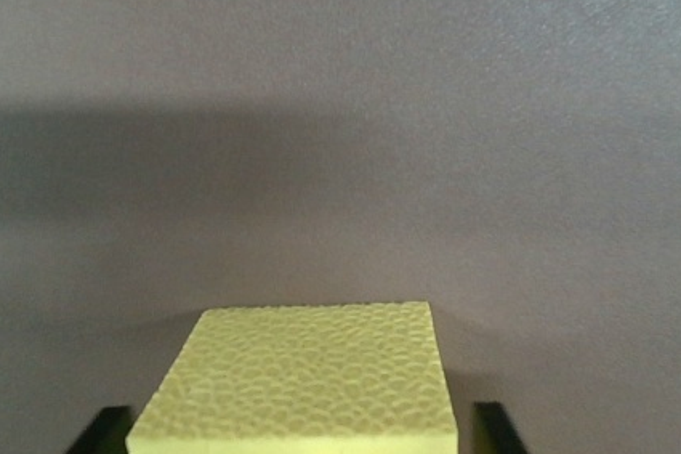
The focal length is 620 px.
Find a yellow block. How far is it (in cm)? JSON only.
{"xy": [295, 440], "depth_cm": 11.0}
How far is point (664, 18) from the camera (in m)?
0.148
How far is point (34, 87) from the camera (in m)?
0.158
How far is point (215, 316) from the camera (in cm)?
16.5
